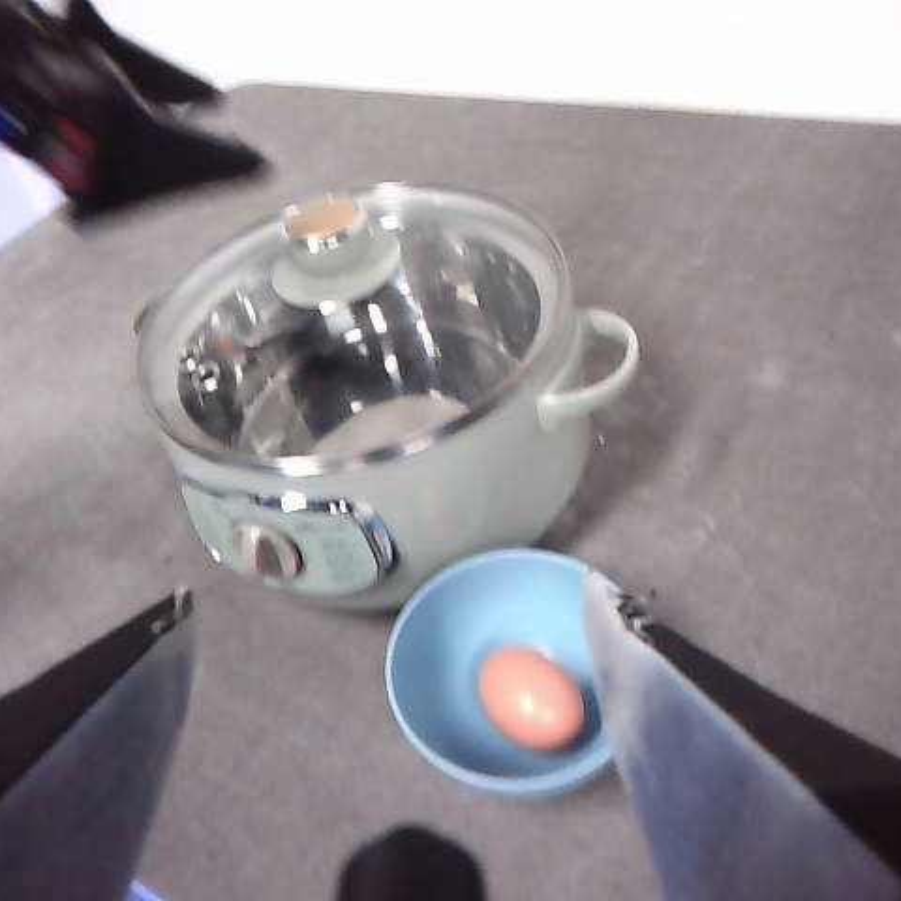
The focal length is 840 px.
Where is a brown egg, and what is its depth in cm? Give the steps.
Position in the image: (532, 695)
Opposite edges: (481, 666), (578, 731)
Apparent span = sqrt((578 - 481)**2 + (731 - 666)**2) = 117 px
Real span ~ 5.3 cm
Depth = focal length * real span / apparent span = 840 * 5.3 / 117 = 38.1 cm
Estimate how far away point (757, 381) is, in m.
0.545
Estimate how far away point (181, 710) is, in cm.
11.9
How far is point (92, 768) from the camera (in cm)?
9.3
